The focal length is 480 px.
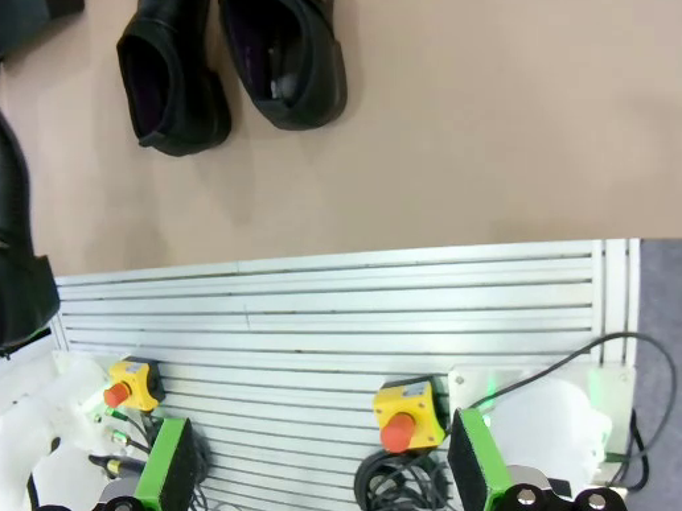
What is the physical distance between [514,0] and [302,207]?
27.9cm

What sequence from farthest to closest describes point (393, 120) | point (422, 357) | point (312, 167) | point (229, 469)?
point (229, 469) > point (422, 357) > point (312, 167) > point (393, 120)

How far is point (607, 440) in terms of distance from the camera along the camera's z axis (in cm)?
51.5

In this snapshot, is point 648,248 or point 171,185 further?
point 648,248

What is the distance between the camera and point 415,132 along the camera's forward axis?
0.412m

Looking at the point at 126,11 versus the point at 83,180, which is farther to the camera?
the point at 83,180

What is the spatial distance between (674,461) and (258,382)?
1.364m

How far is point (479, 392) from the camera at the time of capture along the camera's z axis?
22.91 inches

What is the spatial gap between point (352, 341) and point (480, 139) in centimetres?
34.6

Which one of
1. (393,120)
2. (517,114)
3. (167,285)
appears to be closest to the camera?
(517,114)

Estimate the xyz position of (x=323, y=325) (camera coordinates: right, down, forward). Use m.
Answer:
(-0.024, 0.096, 0.655)

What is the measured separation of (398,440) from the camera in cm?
53.9

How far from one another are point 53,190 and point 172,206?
0.754 ft

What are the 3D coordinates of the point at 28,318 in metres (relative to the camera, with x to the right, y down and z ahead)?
(-0.292, 0.055, 0.381)

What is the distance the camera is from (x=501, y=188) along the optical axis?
0.398 metres

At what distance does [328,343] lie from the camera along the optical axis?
0.659m

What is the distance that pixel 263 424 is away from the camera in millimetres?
744

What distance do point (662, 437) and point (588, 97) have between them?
133.5cm

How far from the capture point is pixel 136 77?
40.8 cm

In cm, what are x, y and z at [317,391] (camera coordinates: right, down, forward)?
(-3.3, 20.0, 68.8)

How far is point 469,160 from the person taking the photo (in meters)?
0.402

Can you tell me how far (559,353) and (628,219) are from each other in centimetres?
23.5

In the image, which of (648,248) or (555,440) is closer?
(555,440)
